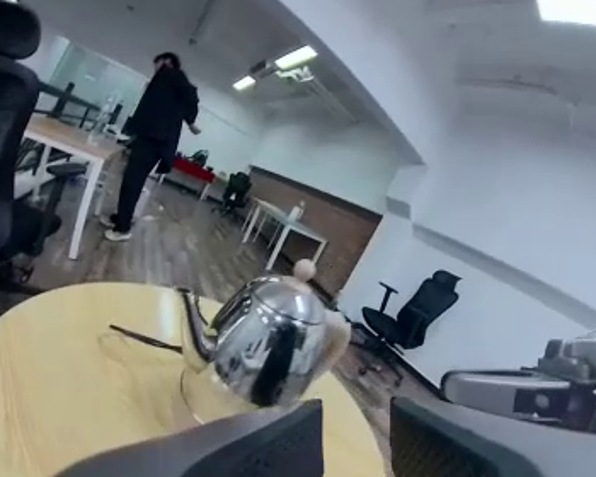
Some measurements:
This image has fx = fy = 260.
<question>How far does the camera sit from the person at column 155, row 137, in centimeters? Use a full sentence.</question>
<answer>The distance between the lens and the person at column 155, row 137 is 207.2 centimeters.</answer>
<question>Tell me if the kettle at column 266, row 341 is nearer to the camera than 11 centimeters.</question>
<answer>no</answer>
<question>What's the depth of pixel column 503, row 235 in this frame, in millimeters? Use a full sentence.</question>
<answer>From the lens, pixel column 503, row 235 is about 1959 millimeters away.</answer>
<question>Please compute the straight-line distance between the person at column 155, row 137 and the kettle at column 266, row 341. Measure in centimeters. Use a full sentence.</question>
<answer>The straight-line distance between the person at column 155, row 137 and the kettle at column 266, row 341 is 235.3 centimeters.</answer>
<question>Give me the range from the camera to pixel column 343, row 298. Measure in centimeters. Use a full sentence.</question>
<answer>In camera coordinates, pixel column 343, row 298 has a depth of 321.5 centimeters.</answer>
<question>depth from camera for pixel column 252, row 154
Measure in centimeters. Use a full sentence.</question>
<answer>In this image, the depth of pixel column 252, row 154 is roughly 666.7 centimeters.</answer>
